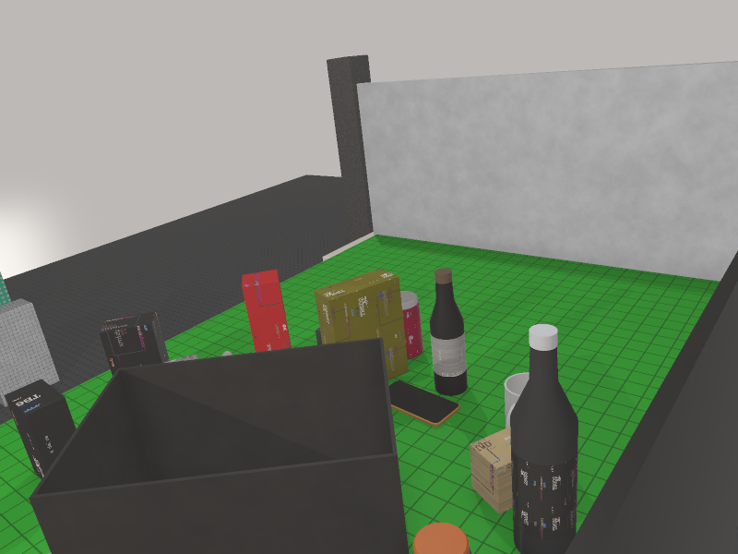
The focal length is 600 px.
**Pick the nearer of the surface at x=436, y=355 and the bottle near x=543, y=453.**
the bottle near x=543, y=453

**please estimate depth for the box near x=41, y=422
No need to be exact.**
91 cm

**Tell me which of the surface at x=418, y=404 and the surface at x=124, y=463 is more distant from the lens.**
the surface at x=418, y=404

